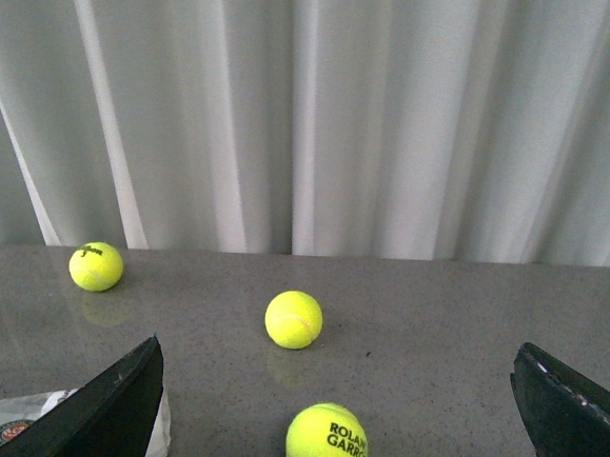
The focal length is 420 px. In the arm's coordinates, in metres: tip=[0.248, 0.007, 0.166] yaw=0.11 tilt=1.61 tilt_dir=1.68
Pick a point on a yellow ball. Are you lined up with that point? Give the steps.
Yellow ball: pixel (328, 448)
Going straight down, the gripper lands: below the image
Error right in the image ≈ 0.010 m
Error up in the image ≈ 0.134 m
Image right, in the arm's axes = (cos(yaw), sin(yaw)) = (cos(0.11), sin(0.11)) = (0.994, 0.110)
Image up, in the arm's axes = (-sin(yaw), cos(yaw)) = (-0.110, 0.994)
Move = error right × image right + error up × image up = 0.010 × (0.994, 0.110) + 0.134 × (-0.110, 0.994) = (-0.005, 0.134) m
New position = tip + move = (0.248, 0.007) + (-0.005, 0.134) = (0.243, 0.141) m
Length of the move = √((-0.005)² + 0.134²) = 0.134 m
Lined up (within 0.02 m)? 0.134 ≥ 0.02, so no
